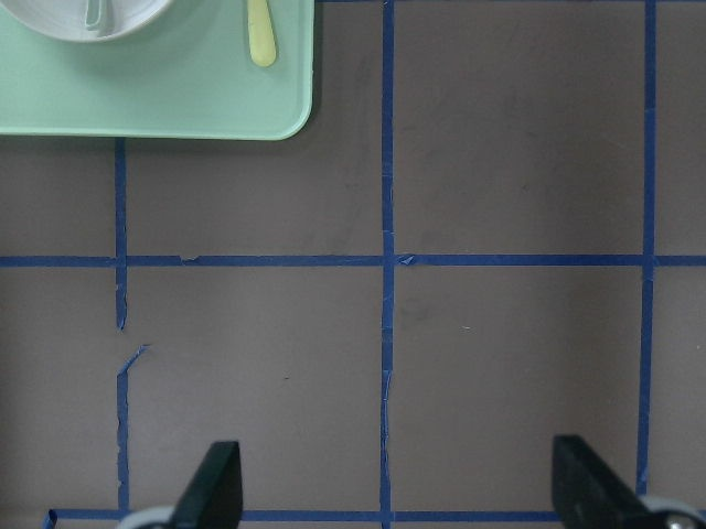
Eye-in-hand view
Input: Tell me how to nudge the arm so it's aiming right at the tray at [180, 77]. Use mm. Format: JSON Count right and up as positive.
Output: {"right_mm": -172, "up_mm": 195}
